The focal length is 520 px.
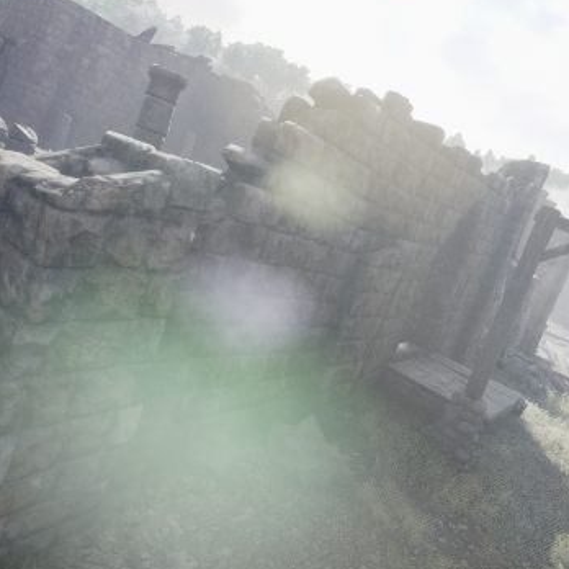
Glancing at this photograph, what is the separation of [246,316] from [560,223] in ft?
18.9

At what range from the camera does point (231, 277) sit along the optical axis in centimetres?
595

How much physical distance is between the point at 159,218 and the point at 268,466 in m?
4.19

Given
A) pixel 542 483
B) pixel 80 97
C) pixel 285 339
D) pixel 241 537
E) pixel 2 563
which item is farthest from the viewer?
pixel 80 97

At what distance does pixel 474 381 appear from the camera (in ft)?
31.1

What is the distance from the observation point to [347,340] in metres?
8.70

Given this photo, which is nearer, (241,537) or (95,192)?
(95,192)

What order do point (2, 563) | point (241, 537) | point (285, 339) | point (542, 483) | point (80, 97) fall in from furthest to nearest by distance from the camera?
1. point (80, 97)
2. point (542, 483)
3. point (285, 339)
4. point (241, 537)
5. point (2, 563)

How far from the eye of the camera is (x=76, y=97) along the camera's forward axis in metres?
23.9

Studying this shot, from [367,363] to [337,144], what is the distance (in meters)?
5.36

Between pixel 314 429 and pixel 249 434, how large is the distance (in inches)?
39.1

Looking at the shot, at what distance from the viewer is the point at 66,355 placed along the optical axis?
13.6ft

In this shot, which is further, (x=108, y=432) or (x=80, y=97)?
(x=80, y=97)

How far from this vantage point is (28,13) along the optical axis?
74.1 feet

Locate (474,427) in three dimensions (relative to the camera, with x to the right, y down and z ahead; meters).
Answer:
(3.32, 2.45, 9.36)

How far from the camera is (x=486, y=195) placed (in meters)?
12.3

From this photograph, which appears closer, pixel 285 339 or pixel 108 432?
pixel 108 432

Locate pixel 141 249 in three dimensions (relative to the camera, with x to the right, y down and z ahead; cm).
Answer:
(-118, -30, 430)

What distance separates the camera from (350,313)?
838cm

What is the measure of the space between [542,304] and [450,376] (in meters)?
17.9

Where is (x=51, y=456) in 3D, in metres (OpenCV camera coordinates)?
(-1.91, 1.39, 4.42)

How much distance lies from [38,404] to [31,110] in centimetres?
2219

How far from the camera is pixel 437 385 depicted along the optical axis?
11.9 m
